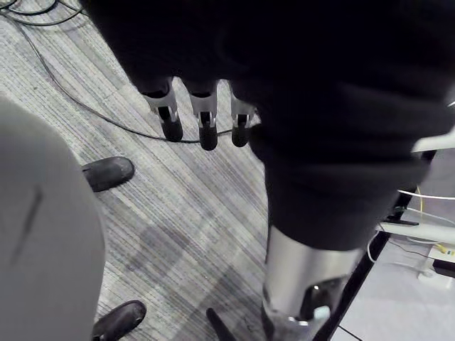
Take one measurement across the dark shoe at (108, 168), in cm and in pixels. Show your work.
Actual size ≈ 7.1 cm
Edges: (105, 158), (114, 186)
Size in pixels = √((114 − 105)² + (186 − 158)²) = 29 px
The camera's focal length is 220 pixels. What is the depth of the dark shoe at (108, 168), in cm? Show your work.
Distance = focal length × actual size ÷ size in pixels = 220 × 7.1 ÷ 29 = 53.9 cm
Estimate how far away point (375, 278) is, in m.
0.814
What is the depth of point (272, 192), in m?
0.070
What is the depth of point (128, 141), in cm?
55.4
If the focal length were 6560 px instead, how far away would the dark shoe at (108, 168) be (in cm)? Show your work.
Distance = focal length × actual size ÷ size in pixels = 6560 × 7.1 ÷ 29 = 1606.1 cm
